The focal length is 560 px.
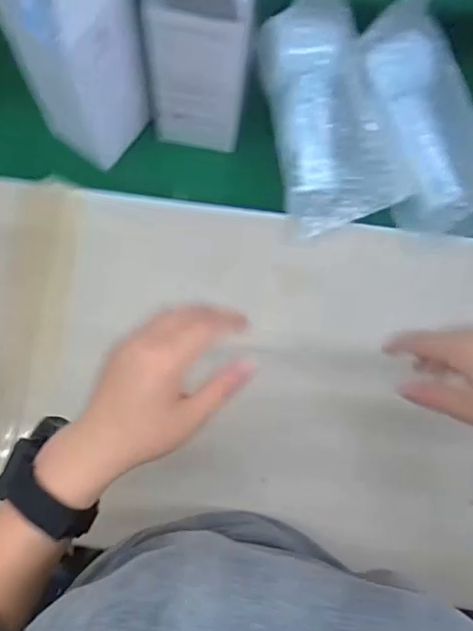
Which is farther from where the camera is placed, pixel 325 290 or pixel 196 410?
pixel 325 290

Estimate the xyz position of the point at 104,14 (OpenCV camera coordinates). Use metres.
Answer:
(-0.095, -0.203, 0.439)

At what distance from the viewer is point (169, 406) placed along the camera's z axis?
31.8cm

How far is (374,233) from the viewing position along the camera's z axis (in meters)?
0.55

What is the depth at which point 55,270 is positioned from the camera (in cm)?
55.5

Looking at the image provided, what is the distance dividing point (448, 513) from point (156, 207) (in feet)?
1.29

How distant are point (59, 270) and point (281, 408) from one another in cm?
25.6

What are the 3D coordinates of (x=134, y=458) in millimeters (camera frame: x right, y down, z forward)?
(-58, 82, 308)

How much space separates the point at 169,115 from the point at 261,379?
25.4cm

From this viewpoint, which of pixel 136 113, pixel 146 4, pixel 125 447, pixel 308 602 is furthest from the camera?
pixel 136 113

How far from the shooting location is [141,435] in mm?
311

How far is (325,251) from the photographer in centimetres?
56.4

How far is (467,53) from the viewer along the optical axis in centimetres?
54.7

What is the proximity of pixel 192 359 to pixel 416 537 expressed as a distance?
30.1 centimetres

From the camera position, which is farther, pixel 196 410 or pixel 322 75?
pixel 322 75

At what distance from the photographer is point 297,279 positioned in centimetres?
56.9

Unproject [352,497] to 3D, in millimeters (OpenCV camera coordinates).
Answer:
(106, 167, 503)

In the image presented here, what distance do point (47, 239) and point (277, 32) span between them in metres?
0.27

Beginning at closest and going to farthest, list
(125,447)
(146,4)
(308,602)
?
(308,602) < (125,447) < (146,4)

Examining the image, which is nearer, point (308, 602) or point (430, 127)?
point (308, 602)

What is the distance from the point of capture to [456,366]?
39.3cm

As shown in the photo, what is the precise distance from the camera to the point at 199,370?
325 millimetres

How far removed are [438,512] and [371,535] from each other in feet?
0.21
